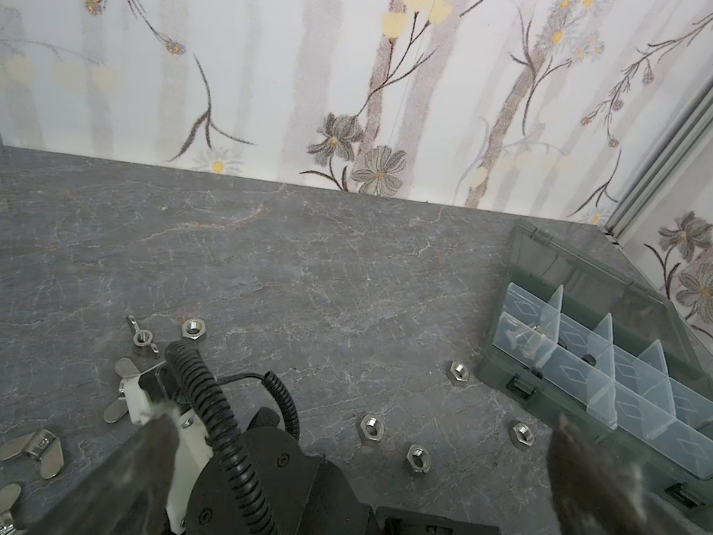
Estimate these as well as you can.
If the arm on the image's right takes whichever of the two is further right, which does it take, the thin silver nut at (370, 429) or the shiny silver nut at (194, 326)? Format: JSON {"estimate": "the thin silver nut"}
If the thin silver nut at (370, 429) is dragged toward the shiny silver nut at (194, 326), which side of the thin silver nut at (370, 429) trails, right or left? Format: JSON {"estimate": "right"}
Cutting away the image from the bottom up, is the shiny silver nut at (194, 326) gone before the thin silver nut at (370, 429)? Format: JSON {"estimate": "no"}
